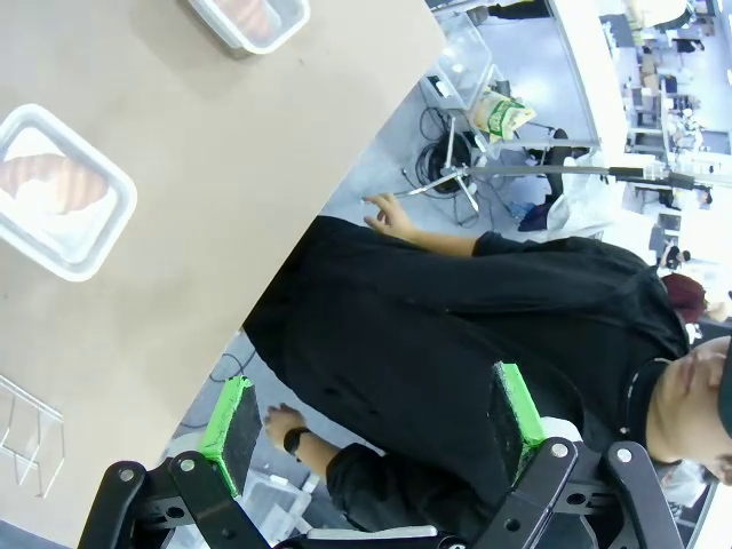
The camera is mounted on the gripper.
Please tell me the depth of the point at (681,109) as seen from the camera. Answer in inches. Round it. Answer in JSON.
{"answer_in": 163}

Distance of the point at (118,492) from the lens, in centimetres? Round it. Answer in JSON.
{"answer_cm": 8}

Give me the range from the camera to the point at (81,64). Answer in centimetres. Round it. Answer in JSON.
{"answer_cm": 37}

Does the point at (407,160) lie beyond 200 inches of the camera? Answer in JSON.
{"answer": false}

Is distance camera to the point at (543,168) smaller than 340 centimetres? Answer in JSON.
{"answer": true}

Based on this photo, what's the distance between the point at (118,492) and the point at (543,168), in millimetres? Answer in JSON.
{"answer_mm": 1950}

